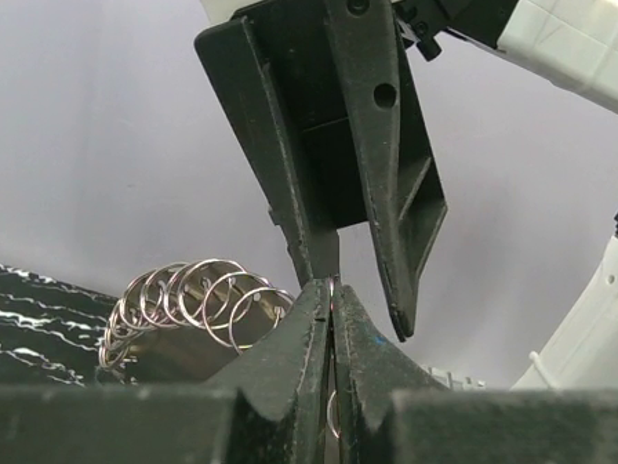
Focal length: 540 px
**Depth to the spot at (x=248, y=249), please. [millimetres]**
722

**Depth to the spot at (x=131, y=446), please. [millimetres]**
32

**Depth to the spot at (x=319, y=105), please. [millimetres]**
211

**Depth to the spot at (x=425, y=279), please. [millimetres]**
715

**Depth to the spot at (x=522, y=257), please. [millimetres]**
684

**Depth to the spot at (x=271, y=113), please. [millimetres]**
191

